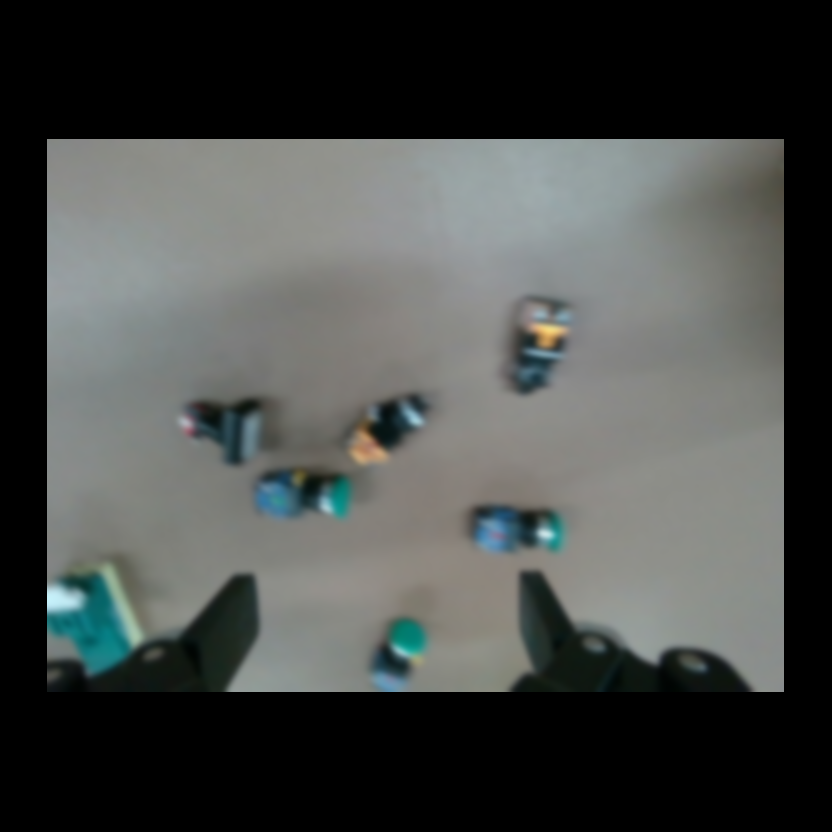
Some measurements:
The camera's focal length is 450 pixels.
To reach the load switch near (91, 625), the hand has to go left.
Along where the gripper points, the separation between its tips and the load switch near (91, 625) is 24.1 centimetres.
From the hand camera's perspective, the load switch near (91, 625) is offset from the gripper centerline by 16.7 centimetres down.
